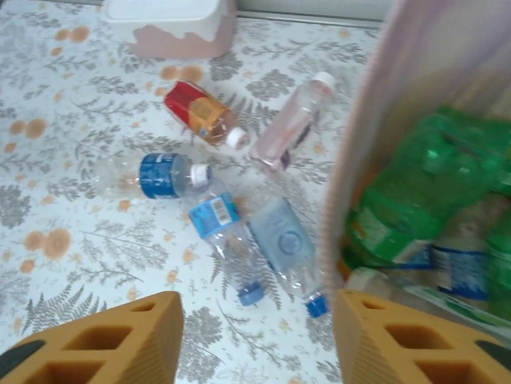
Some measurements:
Before I do anything, I need to know how wide the green bottle @ (444, 167) is.
=> 0.05 metres.
How much length does the green bottle @ (444, 167) have?
A: 0.05 metres
B: 0.16 metres
C: 0.09 metres
=> B
I want the one farther from the camera, the small white box or the green bottle @ (444, 167).
A: the small white box
B: the green bottle
=> A
What is the distance between the green bottle @ (444, 167) and the small white box @ (158, 28), measured point to point?
A: 0.11 metres
B: 0.22 metres
C: 0.45 metres
=> C
